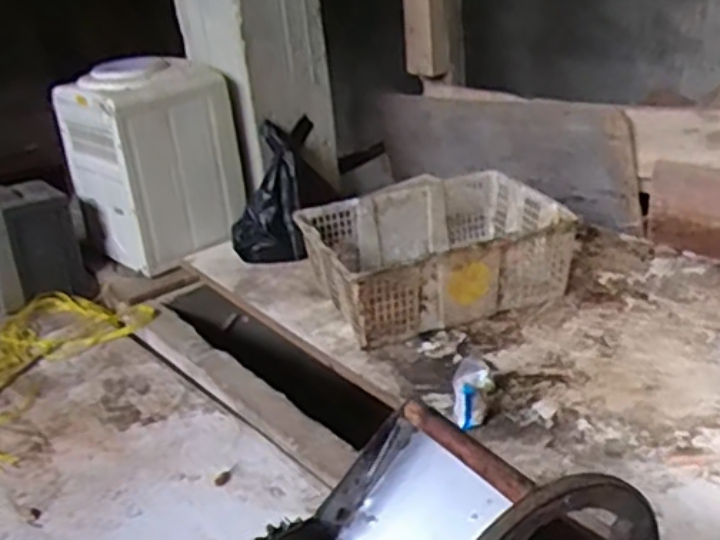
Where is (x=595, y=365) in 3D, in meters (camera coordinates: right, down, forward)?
(0.388, 0.157, 1.342)

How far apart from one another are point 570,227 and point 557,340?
0.764 feet

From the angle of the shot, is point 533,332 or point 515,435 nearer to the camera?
point 515,435

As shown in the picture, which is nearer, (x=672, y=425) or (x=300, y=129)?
(x=672, y=425)

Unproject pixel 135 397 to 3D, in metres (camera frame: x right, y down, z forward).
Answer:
(-0.404, 0.230, 1.448)

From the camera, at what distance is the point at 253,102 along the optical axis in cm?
191.4

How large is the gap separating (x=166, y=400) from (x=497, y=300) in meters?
0.631

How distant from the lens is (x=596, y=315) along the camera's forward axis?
1484 mm

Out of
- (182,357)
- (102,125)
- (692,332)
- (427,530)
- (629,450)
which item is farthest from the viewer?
(102,125)

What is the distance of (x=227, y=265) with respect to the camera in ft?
5.910

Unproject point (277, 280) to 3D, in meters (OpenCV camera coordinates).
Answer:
(-0.177, 0.023, 1.736)

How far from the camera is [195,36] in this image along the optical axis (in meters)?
1.993

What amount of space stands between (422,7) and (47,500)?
4.892ft

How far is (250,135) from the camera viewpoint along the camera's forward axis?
1.974 m

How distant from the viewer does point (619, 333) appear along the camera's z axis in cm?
142.6

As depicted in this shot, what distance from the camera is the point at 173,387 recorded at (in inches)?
57.88

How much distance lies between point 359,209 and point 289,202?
17.7cm

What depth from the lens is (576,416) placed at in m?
1.221

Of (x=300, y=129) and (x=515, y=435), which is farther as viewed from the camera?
(x=300, y=129)

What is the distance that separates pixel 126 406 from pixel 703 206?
118.8 cm

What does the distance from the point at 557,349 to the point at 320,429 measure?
43.1cm

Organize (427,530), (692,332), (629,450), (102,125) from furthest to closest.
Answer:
(102,125) > (692,332) > (629,450) > (427,530)

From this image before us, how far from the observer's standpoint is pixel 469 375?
128.1cm
